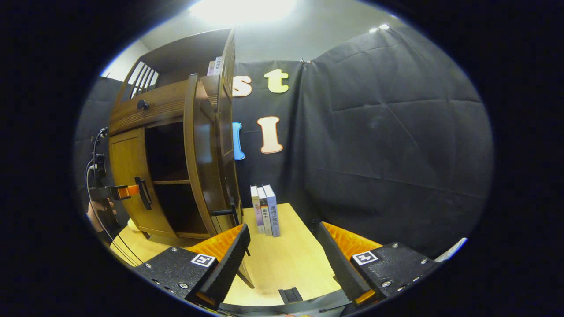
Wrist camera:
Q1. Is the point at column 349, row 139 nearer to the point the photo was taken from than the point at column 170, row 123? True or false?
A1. false

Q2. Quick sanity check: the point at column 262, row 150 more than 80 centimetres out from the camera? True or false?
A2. true

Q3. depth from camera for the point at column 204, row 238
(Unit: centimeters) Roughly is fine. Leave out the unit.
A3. 42

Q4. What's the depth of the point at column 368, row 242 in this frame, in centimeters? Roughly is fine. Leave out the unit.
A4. 8

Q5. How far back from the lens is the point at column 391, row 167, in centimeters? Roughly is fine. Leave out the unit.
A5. 45

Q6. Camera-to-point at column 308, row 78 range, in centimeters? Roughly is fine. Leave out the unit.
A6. 97

